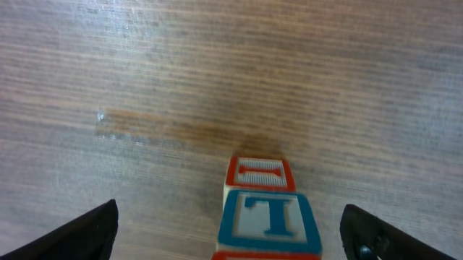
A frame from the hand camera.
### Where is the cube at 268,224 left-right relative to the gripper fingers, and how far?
right: 0.013 meters

